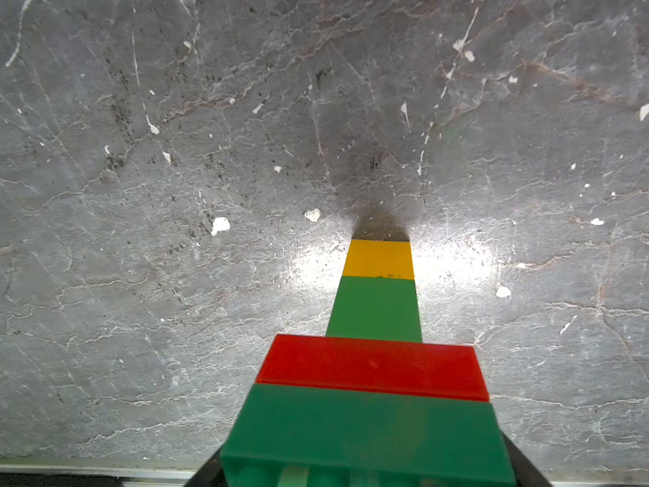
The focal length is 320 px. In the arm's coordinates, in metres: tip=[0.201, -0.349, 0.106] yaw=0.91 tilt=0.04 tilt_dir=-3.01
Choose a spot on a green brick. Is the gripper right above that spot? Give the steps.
Green brick: pixel (374, 308)
Spot straight below the gripper: (366, 449)
Gap right in the picture: about 0.002 m
Gap up in the picture: about 0.024 m
Picture right, in the arm's axes = (cos(yaw), sin(yaw)) = (cos(0.91), sin(0.91)) = (0.614, 0.790)
Picture up, in the arm's axes = (-sin(yaw), cos(yaw)) = (-0.790, 0.614)
Move = gap right * picture right + gap up * picture up = 0.002 * (0.614, 0.790) + 0.024 * (-0.790, 0.614) = (-0.018, 0.016) m
Target = tip + move = (0.201, -0.349) + (-0.018, 0.016) = (0.183, -0.333) m
Distance to move = sqrt((-0.018)^2 + 0.016^2) = 0.024 m
Lined up (within 0.02 m)? 0.024 >= 0.02, so no
